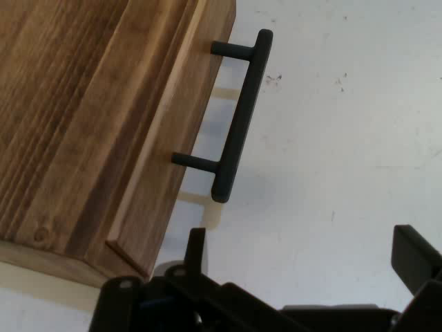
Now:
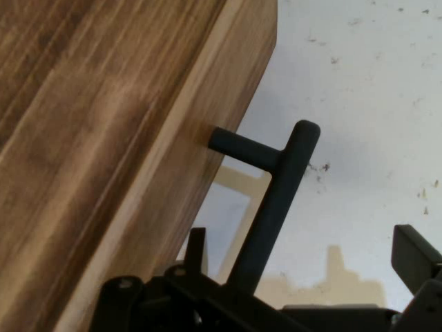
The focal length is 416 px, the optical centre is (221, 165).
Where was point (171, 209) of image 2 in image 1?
[196, 80]
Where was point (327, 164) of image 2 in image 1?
[280, 75]
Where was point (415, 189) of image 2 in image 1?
[334, 81]
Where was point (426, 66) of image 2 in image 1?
[330, 17]
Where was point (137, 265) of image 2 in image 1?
[184, 102]
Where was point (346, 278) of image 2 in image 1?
[301, 132]
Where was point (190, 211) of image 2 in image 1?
[201, 103]
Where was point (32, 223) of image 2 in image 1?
[140, 52]
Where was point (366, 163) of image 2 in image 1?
[303, 72]
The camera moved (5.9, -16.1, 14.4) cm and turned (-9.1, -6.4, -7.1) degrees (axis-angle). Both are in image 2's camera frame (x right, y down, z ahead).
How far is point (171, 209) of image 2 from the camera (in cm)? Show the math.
Match in image 1: (196, 80)
Lens distortion: small
Corrected for the turn = (196, 80) rotated by (9.1, 6.4, 7.1) degrees = (258, 9)
Shift in y = 9 - 209 = -200 px
Pixels from centre = 9 - 165 = -156 px
Depth = (focal length * move down - pixels from centre * move ahead) / shift = (416 * (-16.1) - (-156) * 14.4) / (-200) = (-6697.6 - (-2246.4)) / (-200) = -4451.2 / (-200) = 22.3 cm
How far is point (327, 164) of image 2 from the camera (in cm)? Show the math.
Match in image 1: (280, 75)
Lens distortion: small
Corrected for the turn = (280, 75) rotated by (9.1, 6.4, 7.1) degrees = (348, 11)
Shift in y = 11 - 164 = -153 px
Pixels from centre = 11 - 165 = -154 px
Depth = (focal length * move down - pixels from centre * move ahead) / shift = (416 * (-16.1) - (-154) * 14.4) / (-153) = (-6697.6 - (-2217.6)) / (-153) = -4480 / (-153) = 29.3 cm
